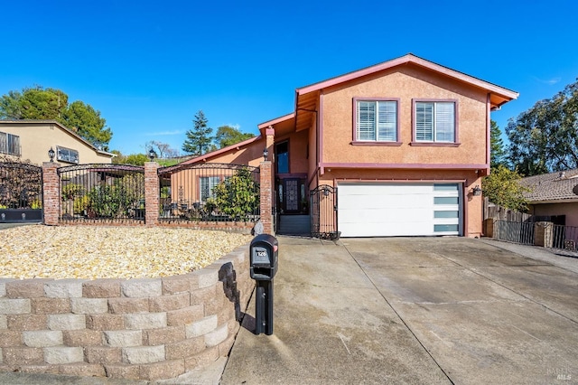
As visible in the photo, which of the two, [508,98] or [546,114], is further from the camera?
[546,114]

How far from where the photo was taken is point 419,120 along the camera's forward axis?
10.7 m

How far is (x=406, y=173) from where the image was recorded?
35.2 feet

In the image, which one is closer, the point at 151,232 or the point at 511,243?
the point at 151,232

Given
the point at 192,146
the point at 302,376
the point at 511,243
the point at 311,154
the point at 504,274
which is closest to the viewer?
the point at 302,376

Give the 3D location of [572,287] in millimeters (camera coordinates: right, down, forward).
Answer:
(5773, 1943, 5598)

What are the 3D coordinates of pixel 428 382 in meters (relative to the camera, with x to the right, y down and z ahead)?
(1.41, 1.92, 2.78)

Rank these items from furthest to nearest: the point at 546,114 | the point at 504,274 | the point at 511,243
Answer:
the point at 546,114, the point at 511,243, the point at 504,274

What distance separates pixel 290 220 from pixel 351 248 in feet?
17.3

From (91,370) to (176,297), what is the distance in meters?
1.09

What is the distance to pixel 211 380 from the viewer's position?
2.77m

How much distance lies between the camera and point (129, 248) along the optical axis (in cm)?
482

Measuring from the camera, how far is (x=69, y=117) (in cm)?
3725

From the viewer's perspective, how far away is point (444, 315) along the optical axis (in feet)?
14.0

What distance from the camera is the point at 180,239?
591cm

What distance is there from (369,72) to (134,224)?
9908mm

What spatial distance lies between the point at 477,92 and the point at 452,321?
403 inches

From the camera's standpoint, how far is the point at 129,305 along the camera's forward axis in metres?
2.85

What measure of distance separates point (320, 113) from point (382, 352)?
861 cm

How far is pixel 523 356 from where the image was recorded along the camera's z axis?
3250mm

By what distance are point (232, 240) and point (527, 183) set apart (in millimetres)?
25493

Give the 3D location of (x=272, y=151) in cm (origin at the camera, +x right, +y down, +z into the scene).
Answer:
(-83, -205, 1370)

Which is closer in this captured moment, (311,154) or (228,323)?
(228,323)
